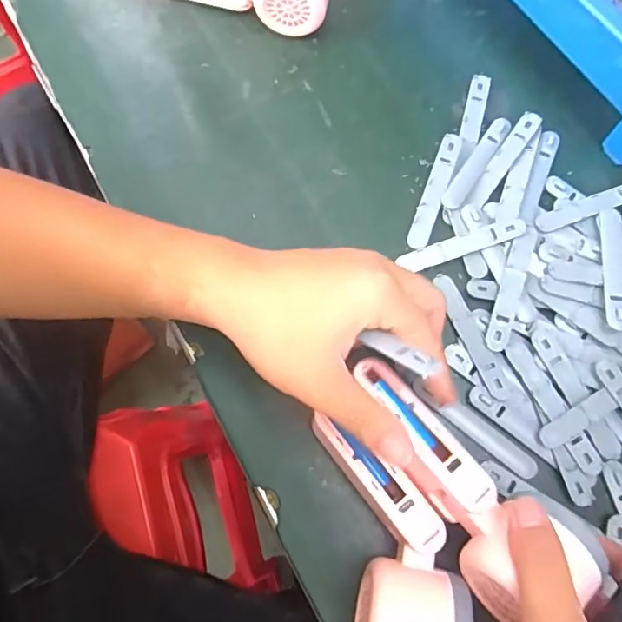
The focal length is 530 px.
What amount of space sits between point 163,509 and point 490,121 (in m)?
0.509

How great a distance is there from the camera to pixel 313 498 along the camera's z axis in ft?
1.113

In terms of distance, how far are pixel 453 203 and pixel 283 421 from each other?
20.2cm

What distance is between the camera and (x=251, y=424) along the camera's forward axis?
1.165ft

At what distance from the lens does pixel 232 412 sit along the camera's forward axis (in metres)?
0.358

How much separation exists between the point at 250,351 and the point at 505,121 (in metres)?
0.284

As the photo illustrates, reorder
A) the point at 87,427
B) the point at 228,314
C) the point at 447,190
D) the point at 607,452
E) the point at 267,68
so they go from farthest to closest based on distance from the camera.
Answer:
the point at 87,427
the point at 267,68
the point at 447,190
the point at 607,452
the point at 228,314

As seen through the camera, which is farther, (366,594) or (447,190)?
(447,190)

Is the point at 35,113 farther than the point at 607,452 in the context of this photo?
Yes

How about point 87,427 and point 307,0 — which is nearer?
point 307,0

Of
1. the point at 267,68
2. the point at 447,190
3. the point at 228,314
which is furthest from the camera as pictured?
the point at 267,68

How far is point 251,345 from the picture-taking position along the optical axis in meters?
0.284

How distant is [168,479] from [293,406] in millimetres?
333

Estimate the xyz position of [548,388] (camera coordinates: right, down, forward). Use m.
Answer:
(0.158, 0.052, 0.351)

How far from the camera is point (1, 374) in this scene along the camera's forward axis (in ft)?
1.461

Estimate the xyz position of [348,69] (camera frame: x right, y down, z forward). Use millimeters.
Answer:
(31, -201, 440)

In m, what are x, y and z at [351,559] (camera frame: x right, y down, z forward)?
(0.025, 0.154, 0.328)

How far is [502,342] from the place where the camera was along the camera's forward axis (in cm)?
35.9

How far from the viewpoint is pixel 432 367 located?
0.856 feet

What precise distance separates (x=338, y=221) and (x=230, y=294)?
14.5cm

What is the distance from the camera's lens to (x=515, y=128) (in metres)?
0.410

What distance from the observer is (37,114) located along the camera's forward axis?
476 mm

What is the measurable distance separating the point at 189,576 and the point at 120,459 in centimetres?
14.5
